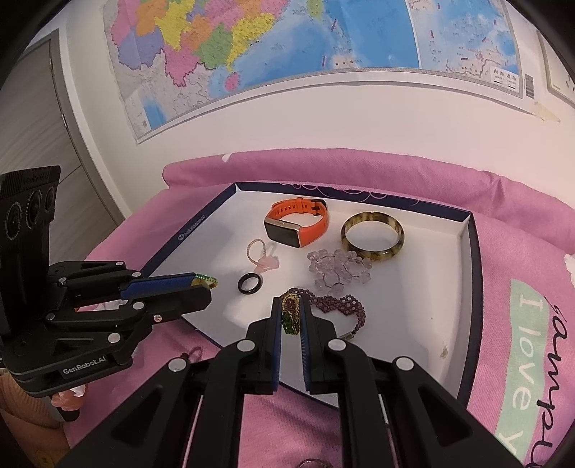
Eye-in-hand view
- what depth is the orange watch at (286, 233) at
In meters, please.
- 0.208m
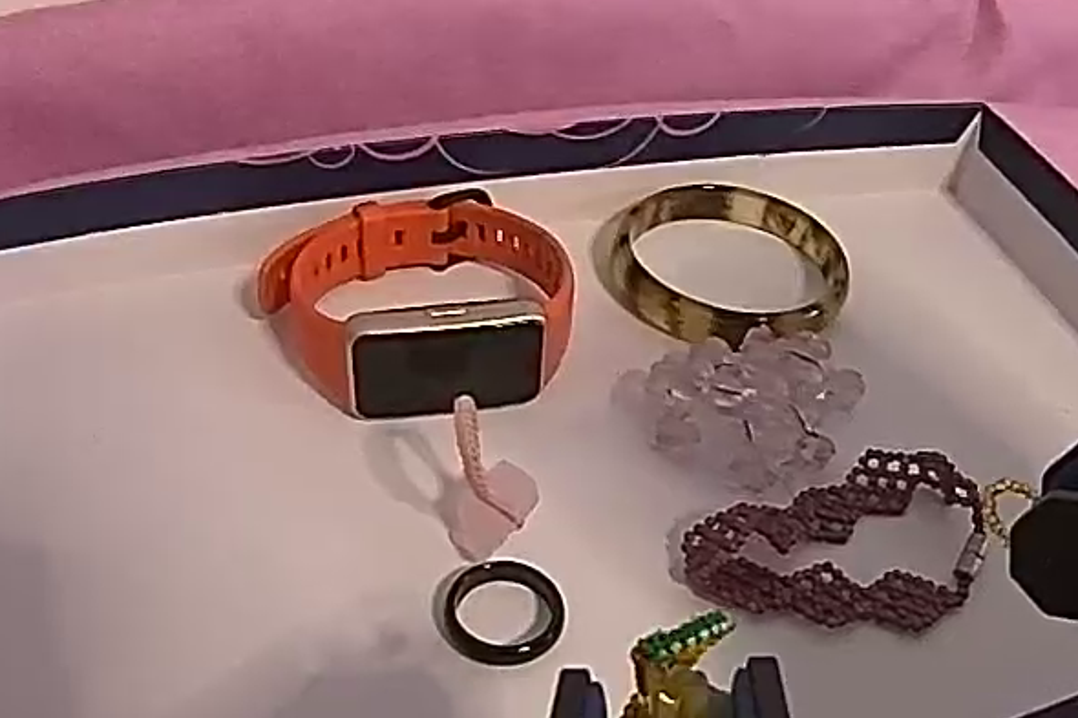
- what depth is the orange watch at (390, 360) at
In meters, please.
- 0.228m
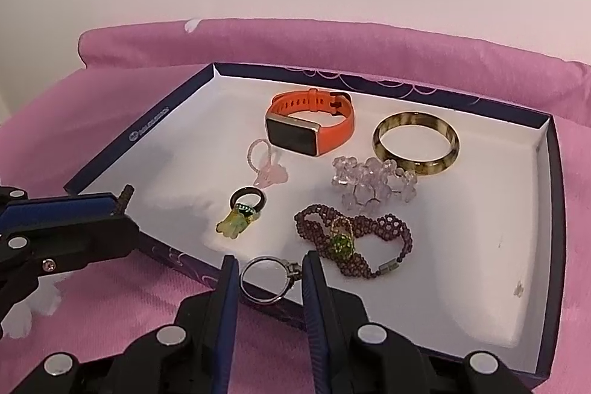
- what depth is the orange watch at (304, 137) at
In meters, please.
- 0.248m
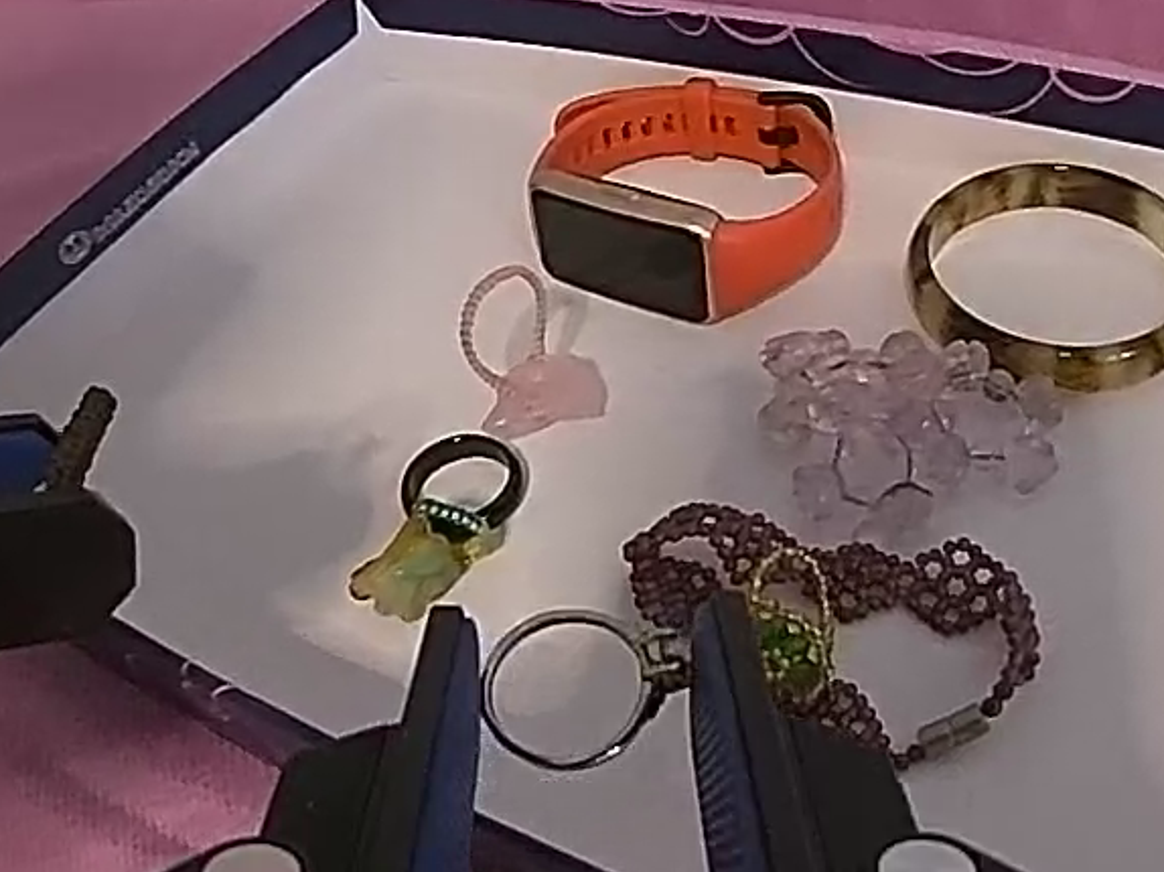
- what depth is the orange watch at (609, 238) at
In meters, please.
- 0.244m
